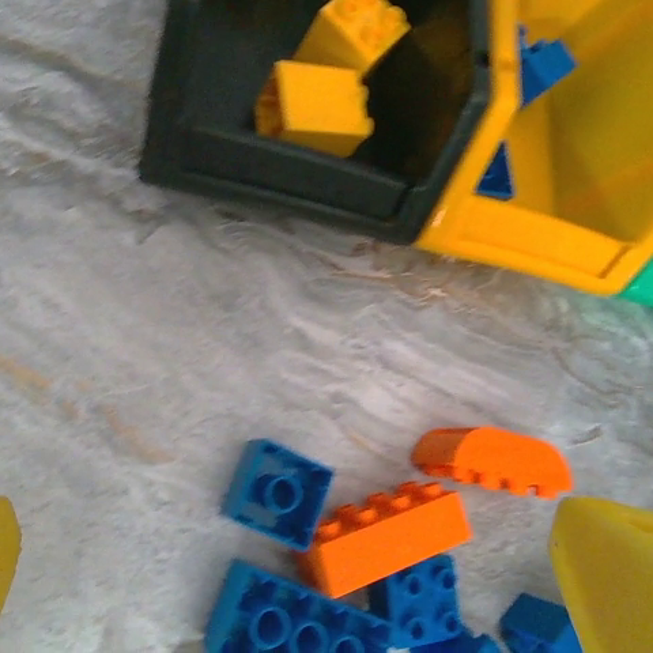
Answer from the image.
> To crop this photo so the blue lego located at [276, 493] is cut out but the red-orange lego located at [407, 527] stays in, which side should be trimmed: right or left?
left
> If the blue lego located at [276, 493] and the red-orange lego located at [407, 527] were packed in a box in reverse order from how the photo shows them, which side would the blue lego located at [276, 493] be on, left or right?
right
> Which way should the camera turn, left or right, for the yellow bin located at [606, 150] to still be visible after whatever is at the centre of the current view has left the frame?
right
